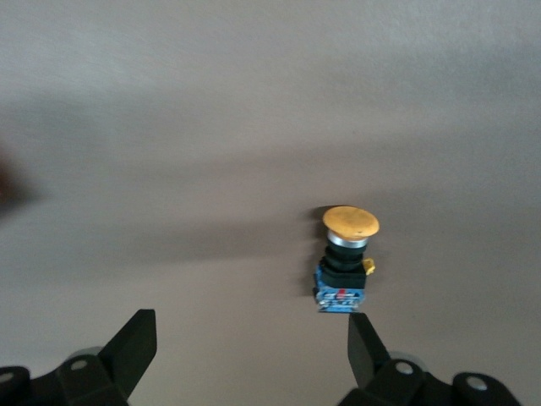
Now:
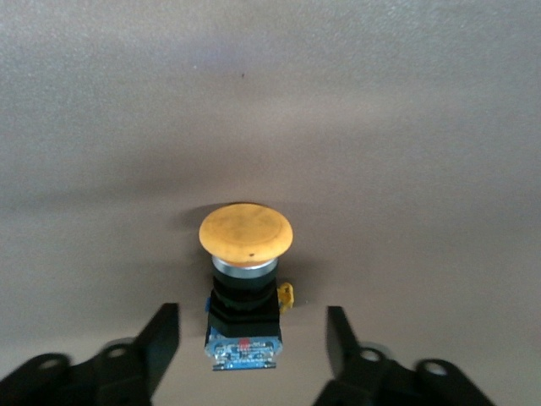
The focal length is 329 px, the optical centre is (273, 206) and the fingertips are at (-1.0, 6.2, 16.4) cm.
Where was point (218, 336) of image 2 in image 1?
[326, 286]
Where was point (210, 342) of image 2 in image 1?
[320, 291]
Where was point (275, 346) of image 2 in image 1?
[361, 297]
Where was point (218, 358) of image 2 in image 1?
[324, 302]
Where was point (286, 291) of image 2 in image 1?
[368, 262]
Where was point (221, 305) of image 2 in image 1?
[329, 266]
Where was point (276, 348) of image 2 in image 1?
[361, 298]
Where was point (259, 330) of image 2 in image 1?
[352, 284]
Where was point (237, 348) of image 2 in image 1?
[337, 296]
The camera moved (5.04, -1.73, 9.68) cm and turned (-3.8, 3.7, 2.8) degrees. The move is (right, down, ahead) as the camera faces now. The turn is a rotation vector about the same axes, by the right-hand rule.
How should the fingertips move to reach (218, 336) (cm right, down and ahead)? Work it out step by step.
In image 1: (326, 286)
Lens distortion: small
Without the rotation = (326, 286) rotated by (3.8, -3.7, -2.8) degrees = (307, 261)
Shift in x = 307 - 218 = 89 px
Pixels from centre = 307 - 273 = 34 px
Depth = (focal length · move right - pixels from centre · move ahead) / shift = (329 · 5.04 - 34 · 9.68) / 89 = (1658.16 - 329.12) / 89 = 1329.04 / 89 = 14.9 cm
Right of the camera = (x - centre x) · depth / focal length = (218 - 273) · 14.9 / 329 = -2.5 cm
Down from the camera = (y - centre y) · depth / focal length = (336 - 206) · 14.9 / 329 = 5.9 cm
Offset = (right, down, depth) - fingertips = (-2.5, 5.9, 14.9) - (-1.0, 6.2, 16.4) = (-1.5, -0.3, -1.5) cm
Between the fingers? yes
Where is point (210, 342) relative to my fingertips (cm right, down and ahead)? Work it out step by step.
In image 1: (320, 291)
Lens distortion: small
Without the rotation = (320, 291) rotated by (3.8, -3.7, -2.8) degrees = (301, 266)
Shift in x = 301 - 210 = 91 px
Pixels from centre = 301 - 273 = 28 px
Depth = (focal length · move right - pixels from centre · move ahead) / shift = (329 · 5.04 - 28 · 9.68) / 91 = (1658.16 - 271.04) / 91 = 1387.12 / 91 = 15.2 cm
Right of the camera = (x - centre x) · depth / focal length = (210 - 273) · 15.2 / 329 = -2.9 cm
Down from the camera = (y - centre y) · depth / focal length = (342 - 206) · 15.2 / 329 = 6.3 cm
Offset = (right, down, depth) - fingertips = (-2.9, 6.3, 15.2) - (-1.0, 6.2, 16.4) = (-1.9, 0.1, -1.2) cm
Between the fingers? yes
